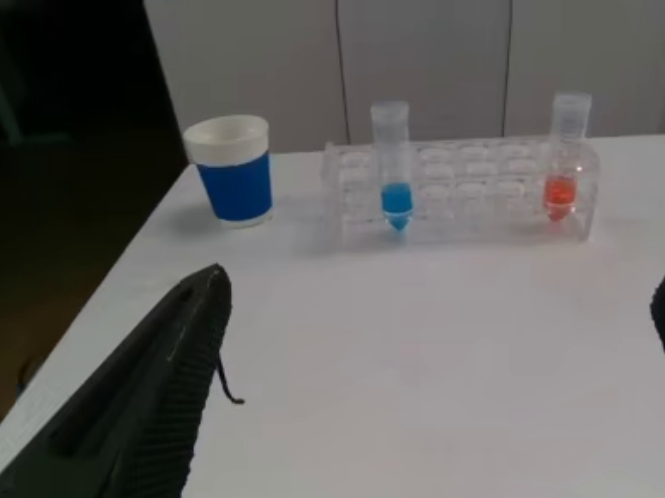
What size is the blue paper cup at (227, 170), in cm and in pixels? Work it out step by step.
Physical span ≈ 10.6 cm
Edges: (225, 117), (230, 225)
Span in the image = √((230 − 225)² + (225 − 117)²) = 108 px
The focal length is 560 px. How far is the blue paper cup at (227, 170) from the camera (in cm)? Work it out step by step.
Distance from the camera = focal length × physical span / span in the image = 560 × 10.6 / 108 = 55.0 cm
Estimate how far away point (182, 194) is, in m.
0.621
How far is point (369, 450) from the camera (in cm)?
33.1
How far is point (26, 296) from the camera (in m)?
1.873
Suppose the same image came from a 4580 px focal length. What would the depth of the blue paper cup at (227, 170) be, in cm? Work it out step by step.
Distance from the camera = focal length × physical span / span in the image = 4580 × 10.6 / 108 = 449.5 cm
